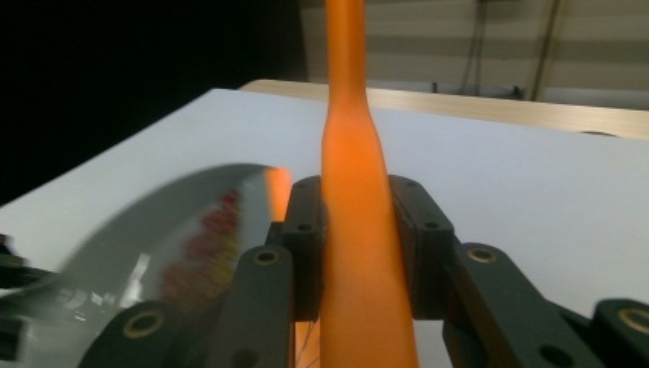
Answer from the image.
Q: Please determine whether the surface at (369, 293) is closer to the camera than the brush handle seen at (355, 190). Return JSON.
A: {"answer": true}
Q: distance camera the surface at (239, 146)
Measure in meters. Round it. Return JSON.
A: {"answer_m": 0.41}
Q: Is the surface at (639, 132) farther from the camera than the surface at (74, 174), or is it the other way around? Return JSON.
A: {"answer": "surface at (74, 174)"}
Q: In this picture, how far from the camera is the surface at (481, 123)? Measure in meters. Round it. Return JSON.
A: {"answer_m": 0.36}
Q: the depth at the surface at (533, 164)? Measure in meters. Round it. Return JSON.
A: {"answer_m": 0.29}
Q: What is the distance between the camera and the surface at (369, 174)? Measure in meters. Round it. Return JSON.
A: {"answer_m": 0.11}
